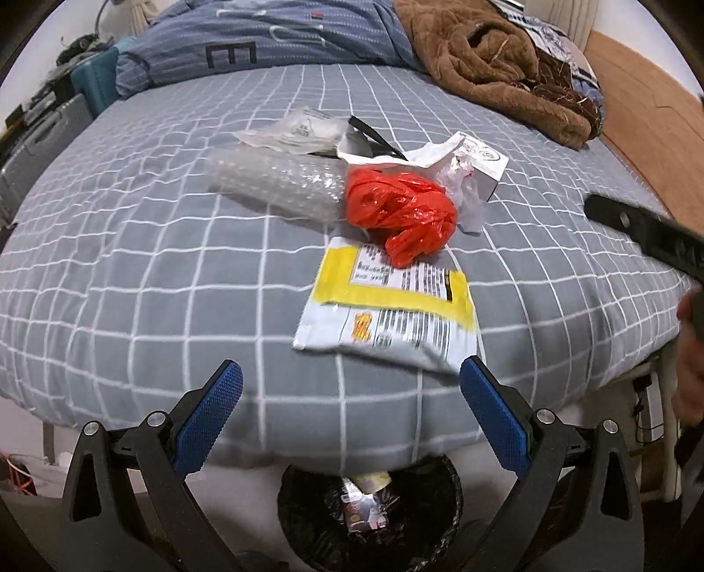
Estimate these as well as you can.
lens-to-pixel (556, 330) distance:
6.9 inches.
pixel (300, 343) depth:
6.0 inches.
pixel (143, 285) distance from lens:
6.4 inches.
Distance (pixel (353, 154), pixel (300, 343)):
5.6 inches.
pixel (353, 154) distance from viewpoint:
7.5 inches.
